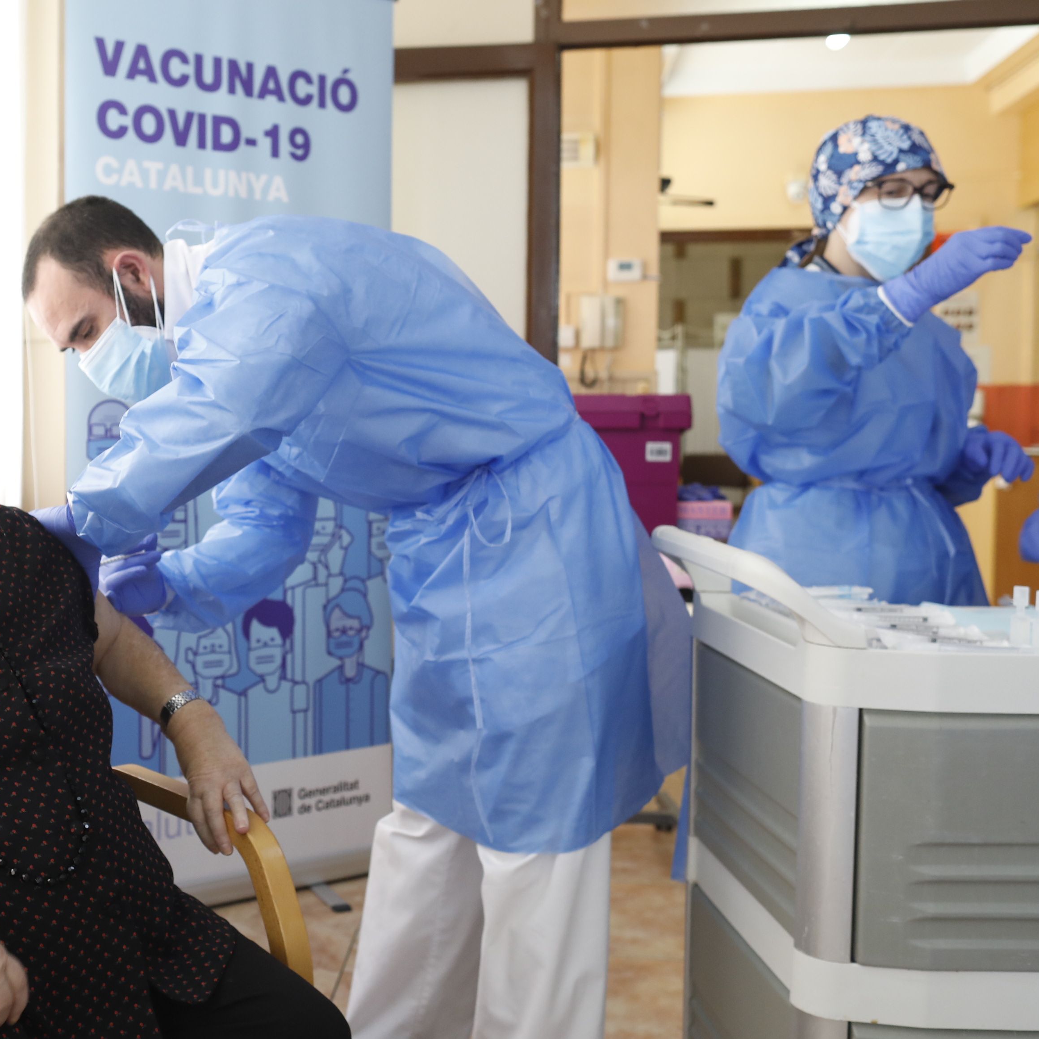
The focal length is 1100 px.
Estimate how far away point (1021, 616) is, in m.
1.256
